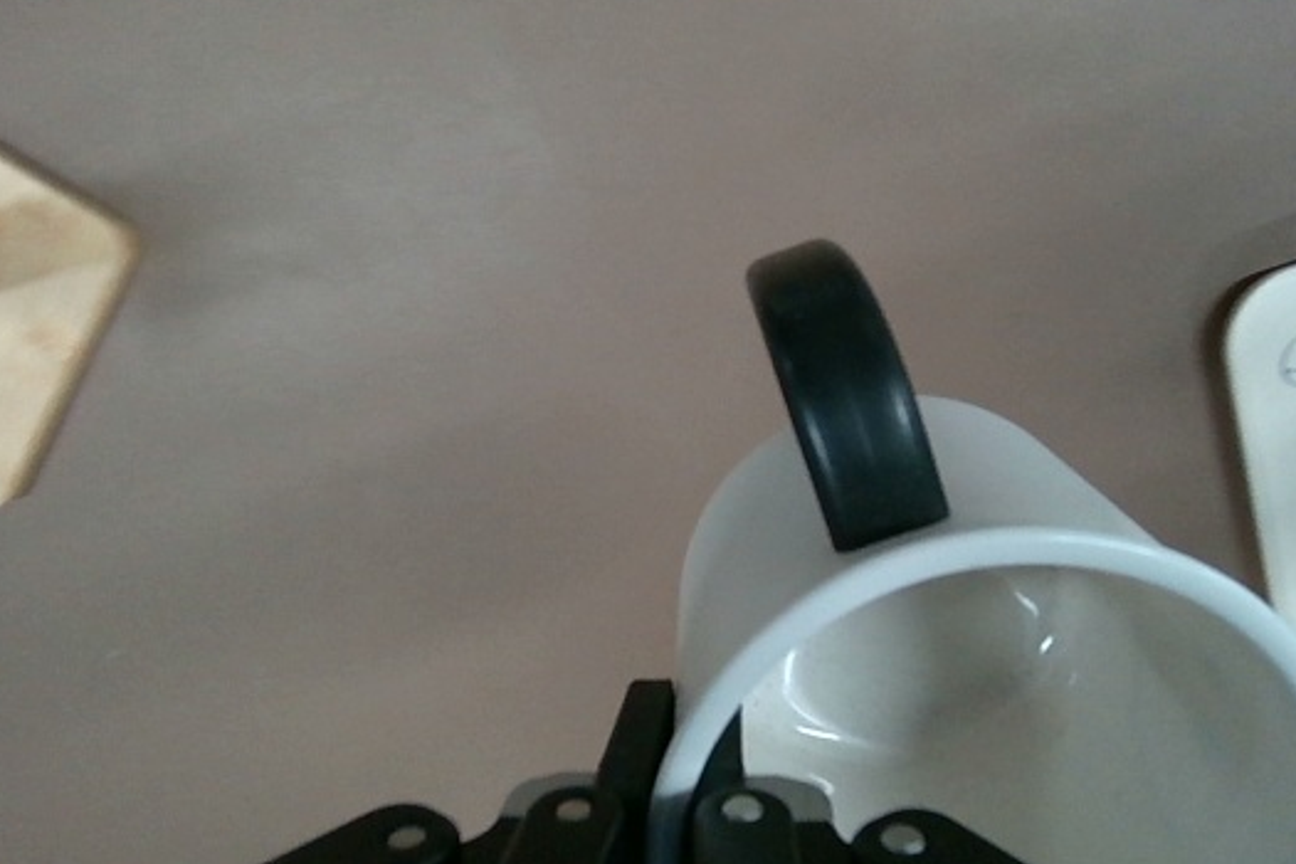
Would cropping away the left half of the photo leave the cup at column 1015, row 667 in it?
Yes.
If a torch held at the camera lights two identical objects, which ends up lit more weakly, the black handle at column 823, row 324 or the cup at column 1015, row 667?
The cup.
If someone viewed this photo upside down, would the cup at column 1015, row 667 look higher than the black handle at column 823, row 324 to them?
Yes.
